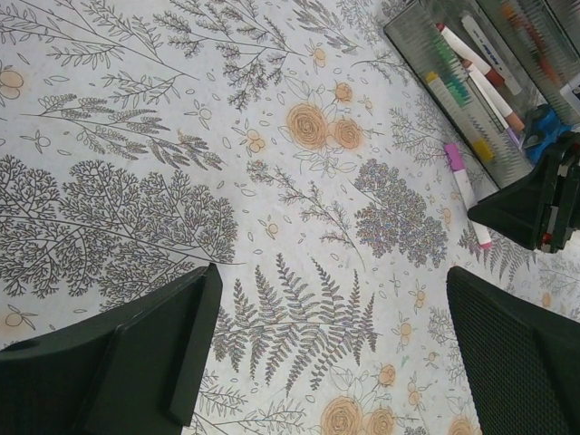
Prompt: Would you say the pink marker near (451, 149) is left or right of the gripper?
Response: Right.

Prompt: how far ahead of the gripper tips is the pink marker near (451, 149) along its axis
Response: Roughly 10.0 inches.

